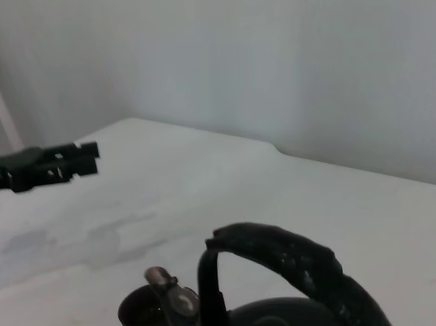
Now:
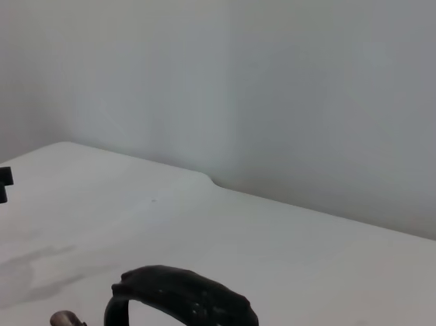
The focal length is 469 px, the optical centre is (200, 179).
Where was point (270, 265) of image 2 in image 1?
[341, 227]
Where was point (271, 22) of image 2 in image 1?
out of view
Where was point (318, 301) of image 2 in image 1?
[390, 259]
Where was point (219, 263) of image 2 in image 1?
[290, 226]
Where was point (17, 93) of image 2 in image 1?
[85, 73]
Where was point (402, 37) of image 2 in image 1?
out of view
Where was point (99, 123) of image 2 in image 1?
[163, 98]
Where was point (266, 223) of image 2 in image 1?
[334, 187]
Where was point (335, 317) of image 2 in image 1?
[408, 273]
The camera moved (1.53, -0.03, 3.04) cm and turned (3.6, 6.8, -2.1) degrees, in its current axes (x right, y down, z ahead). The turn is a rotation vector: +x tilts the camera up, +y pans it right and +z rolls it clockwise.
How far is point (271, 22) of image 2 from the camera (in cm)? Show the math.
In image 1: out of view, so can't triangulate
Depth by eye ≈ 52.7 cm
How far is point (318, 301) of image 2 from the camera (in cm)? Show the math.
In image 1: (390, 259)
Lens distortion: small
Corrected for the turn = (390, 259) rotated by (-3.6, -6.8, 2.1) degrees = (326, 292)
Shift in y = 292 − 301 = -9 px, too small to triangulate
Depth by eye ≈ 40.3 cm
